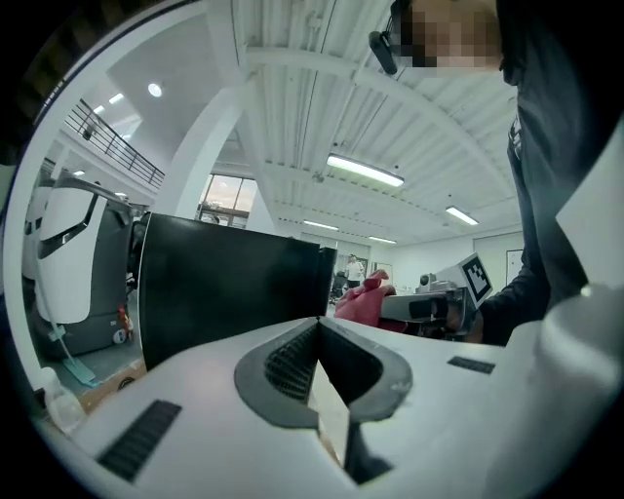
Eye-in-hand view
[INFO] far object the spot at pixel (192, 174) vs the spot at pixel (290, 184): spot at pixel (290, 184)
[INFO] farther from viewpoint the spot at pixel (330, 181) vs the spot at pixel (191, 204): spot at pixel (330, 181)
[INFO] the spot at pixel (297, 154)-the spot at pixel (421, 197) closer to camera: spot at pixel (297, 154)
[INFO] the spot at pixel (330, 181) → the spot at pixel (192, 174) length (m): 2.37
